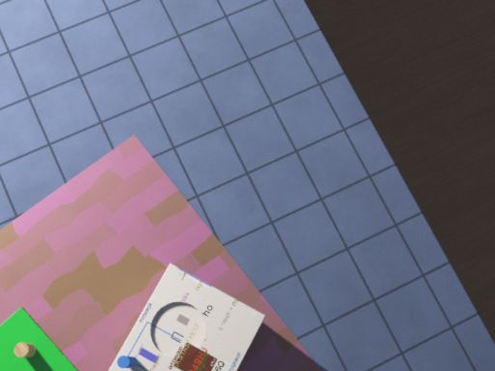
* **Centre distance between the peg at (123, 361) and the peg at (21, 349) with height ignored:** 105 mm
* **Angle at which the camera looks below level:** 75°
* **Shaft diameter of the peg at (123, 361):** 10 mm
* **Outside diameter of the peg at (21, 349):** 13 mm
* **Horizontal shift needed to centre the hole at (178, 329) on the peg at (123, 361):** 48 mm
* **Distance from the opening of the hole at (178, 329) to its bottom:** 4 mm
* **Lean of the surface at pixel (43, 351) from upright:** 90°
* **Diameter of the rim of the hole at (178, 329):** 49 mm
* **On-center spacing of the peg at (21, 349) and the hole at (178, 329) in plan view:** 144 mm
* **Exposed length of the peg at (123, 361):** 64 mm
